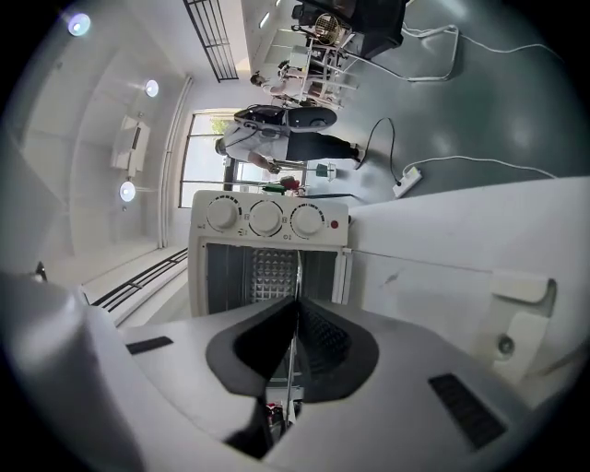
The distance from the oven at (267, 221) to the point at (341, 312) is 14.1 cm.
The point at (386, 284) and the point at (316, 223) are 12.2 cm apart.
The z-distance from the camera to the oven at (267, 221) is 18.4 cm.
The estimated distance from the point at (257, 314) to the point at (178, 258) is 417.9 cm.
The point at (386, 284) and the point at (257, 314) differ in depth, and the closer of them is the point at (257, 314).
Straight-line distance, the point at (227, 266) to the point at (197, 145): 518.1 cm.
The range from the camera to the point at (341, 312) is 7.9 cm.
